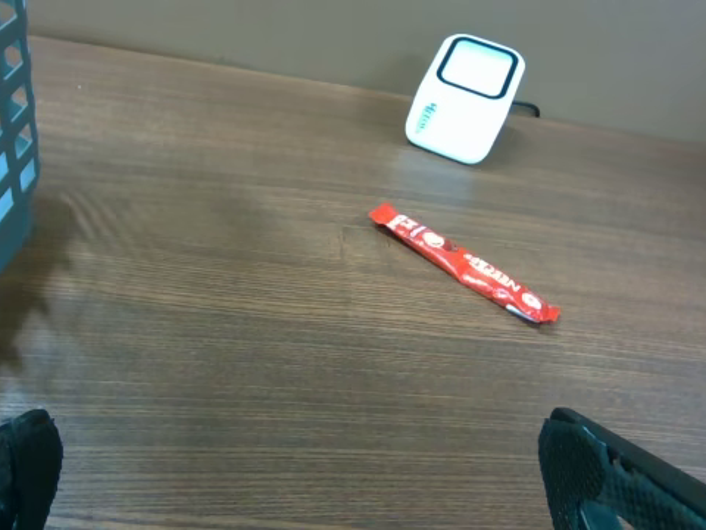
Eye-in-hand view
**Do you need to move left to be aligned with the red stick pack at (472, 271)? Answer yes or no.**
No.

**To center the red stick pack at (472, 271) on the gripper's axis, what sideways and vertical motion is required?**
Right: 12.4 centimetres, down: 8.8 centimetres.

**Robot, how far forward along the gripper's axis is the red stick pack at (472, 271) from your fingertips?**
Approximately 24.9 centimetres.

